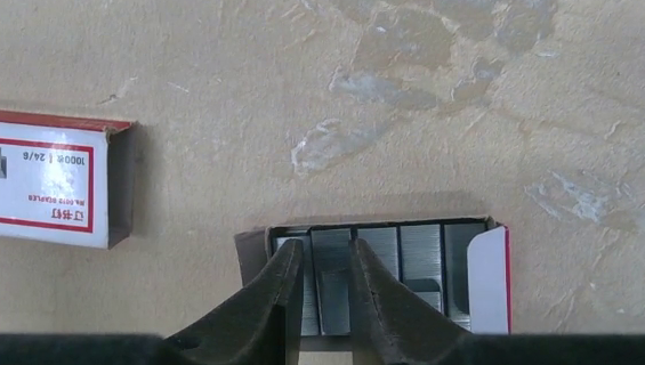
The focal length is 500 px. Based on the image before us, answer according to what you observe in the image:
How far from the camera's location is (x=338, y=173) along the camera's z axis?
15.9 cm

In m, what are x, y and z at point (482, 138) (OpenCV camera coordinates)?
(0.050, -0.014, 0.153)

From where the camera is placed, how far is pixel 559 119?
0.491ft

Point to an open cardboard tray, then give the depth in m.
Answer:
(485, 280), 0.142 m

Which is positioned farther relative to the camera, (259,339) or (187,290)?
(187,290)

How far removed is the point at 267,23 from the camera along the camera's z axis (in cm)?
15.7

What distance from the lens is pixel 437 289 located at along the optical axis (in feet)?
0.49

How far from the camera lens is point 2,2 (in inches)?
6.56

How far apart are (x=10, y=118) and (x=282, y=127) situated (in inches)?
3.41

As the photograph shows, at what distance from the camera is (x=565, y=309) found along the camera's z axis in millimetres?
155

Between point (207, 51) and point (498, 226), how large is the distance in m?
0.10

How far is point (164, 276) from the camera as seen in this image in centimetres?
17.0

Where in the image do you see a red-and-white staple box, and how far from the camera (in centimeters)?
[19, 177], 15.5 centimeters

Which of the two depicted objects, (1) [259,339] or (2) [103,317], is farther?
(2) [103,317]

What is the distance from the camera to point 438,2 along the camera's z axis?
0.15 metres

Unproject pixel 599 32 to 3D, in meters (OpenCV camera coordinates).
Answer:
(0.082, -0.044, 0.146)

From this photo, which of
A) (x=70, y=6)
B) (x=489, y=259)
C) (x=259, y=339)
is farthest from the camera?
(x=70, y=6)

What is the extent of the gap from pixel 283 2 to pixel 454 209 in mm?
84

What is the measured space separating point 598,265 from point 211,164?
0.13 m
